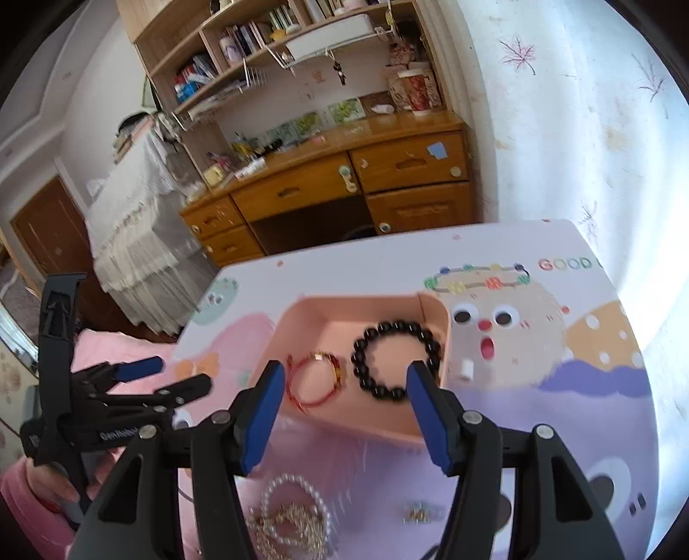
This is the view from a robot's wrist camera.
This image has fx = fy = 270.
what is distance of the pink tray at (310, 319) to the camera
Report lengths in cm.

Approximately 30.6cm.

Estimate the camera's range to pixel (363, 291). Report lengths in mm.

Approximately 336mm.

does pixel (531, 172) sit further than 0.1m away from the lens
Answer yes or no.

Yes.

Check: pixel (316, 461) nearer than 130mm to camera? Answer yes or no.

No.

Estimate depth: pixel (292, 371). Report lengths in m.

Approximately 0.276m.

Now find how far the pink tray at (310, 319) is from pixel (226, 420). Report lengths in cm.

Approximately 23.4cm.

